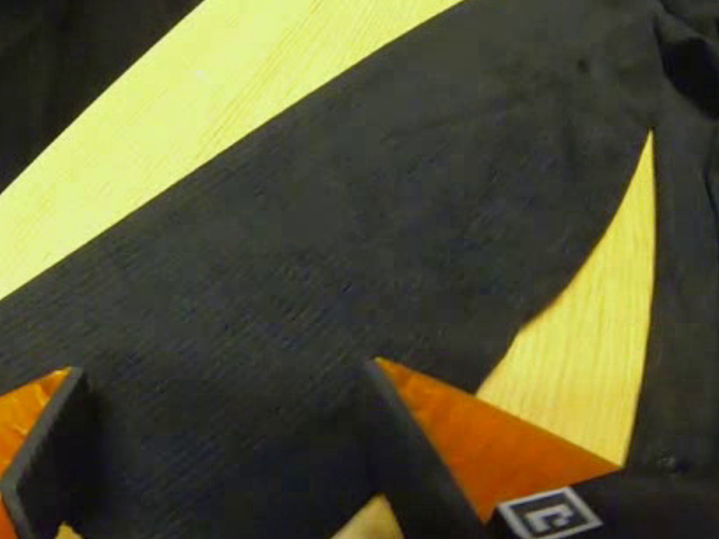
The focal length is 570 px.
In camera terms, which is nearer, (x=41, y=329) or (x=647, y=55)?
(x=41, y=329)

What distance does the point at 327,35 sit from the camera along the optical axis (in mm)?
253

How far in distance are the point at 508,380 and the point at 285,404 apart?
0.207 feet

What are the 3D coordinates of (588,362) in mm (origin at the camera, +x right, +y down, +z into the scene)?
(71, 36, 161)

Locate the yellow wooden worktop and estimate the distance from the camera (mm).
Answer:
[227, 71], 230 mm

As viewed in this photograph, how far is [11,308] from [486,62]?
227mm

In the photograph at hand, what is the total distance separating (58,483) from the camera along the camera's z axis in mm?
102

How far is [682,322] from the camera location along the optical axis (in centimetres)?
16.7

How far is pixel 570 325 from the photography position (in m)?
0.168

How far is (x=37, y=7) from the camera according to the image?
0.453 metres

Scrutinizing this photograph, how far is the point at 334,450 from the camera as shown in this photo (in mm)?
137

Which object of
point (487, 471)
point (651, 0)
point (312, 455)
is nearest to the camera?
point (487, 471)

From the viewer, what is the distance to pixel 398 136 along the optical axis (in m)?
0.207

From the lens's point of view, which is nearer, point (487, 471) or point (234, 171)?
point (487, 471)

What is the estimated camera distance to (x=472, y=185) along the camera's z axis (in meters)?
0.196

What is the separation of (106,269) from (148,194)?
3.9 centimetres

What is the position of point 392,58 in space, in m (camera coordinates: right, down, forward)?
(0.018, -0.107, 0.237)

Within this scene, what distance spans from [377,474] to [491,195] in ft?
0.378
